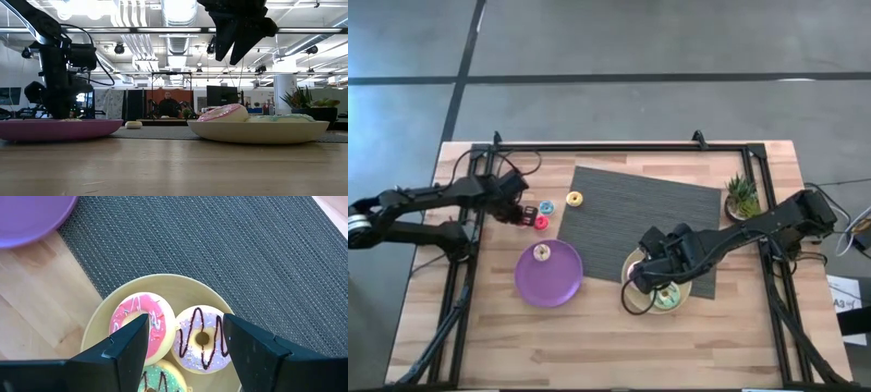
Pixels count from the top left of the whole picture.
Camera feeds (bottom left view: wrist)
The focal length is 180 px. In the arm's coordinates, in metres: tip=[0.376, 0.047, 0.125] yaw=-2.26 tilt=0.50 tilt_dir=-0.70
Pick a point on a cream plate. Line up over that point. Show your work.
Cream plate: pixel (101, 319)
Spot straight below the gripper: (181, 322)
Gap right in the picture: about -0.098 m
Gap up in the picture: about 0.003 m
Picture right, in the arm's axes = (cos(yaw), sin(yaw)) = (cos(-2.26), sin(-2.26)) = (-0.636, -0.772)
Picture up, in the arm's axes = (-sin(yaw), cos(yaw)) = (0.772, -0.636)
Move = gap right * picture right + gap up * picture up = -0.098 * (-0.636, -0.772) + 0.003 * (0.772, -0.636) = (0.065, 0.074) m
Goal = tip + move = (0.376, 0.047) + (0.065, 0.074) = (0.441, 0.121) m
Distance to move = sqrt(0.065^2 + 0.074^2) = 0.098 m
Lined up before the move (within 0.02 m)? 0.098 >= 0.02, so no
